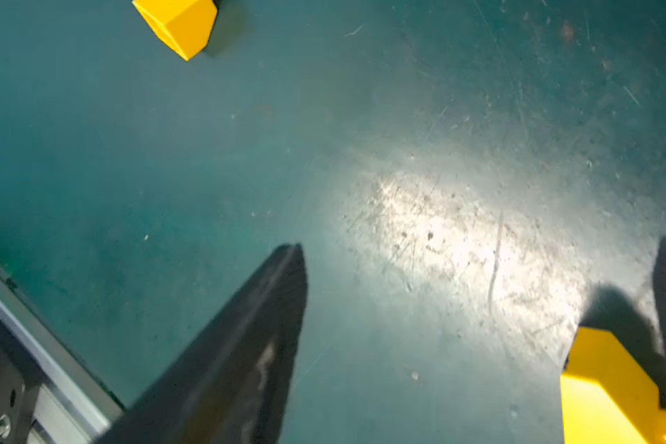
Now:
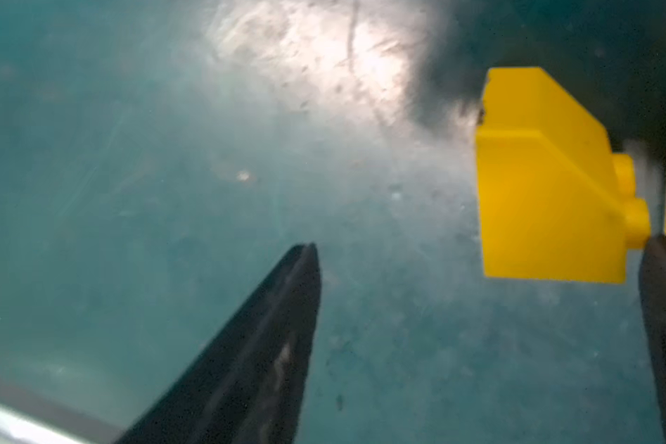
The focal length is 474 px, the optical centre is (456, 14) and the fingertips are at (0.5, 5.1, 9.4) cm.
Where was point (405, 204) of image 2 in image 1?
[519, 422]
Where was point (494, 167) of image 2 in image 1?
[572, 403]
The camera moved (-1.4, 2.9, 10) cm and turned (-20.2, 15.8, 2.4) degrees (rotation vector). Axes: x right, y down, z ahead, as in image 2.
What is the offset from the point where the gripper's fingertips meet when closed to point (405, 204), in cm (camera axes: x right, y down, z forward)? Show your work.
Same point in image 1: (519, 422)
Lens distortion: small, but non-square pixels can throw off triangulation
Estimated depth ≈ 13.7 cm
Right of the camera ≈ -1.5 cm
Down from the camera ≈ 5.1 cm
Offset = (right, down, depth) - fingertips = (-1.5, 5.1, 13.7) - (0.5, 5.1, 9.4) = (-2.0, 0.0, 4.3) cm
If I closed now, would that point be between the fingertips? no
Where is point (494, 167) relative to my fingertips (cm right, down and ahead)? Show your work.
Same point in image 1: (572, 403)
Lens distortion: small
Corrected for the turn = (572, 403) rotated by (20.2, -15.8, -2.4) degrees = (439, 171)
Parallax in x = 439 - 494 = -55 px
Pixels from centre = 439 - 456 = -17 px
Depth = (focal length × move right - pixels from centre × move ahead) / parallax = (474 × (-1.4) - (-17) × 10) / (-55) = (-663.6 - (-170)) / (-55) = -493.6 / (-55) = 9.0 cm
Right of the camera ≈ 0.7 cm
Down from the camera ≈ 2.7 cm
Offset = (right, down, depth) - fingertips = (0.7, 2.7, 9.0) - (0.5, 5.1, 9.4) = (0.2, -2.4, -0.4) cm
If I closed now, would that point be between the fingertips? no
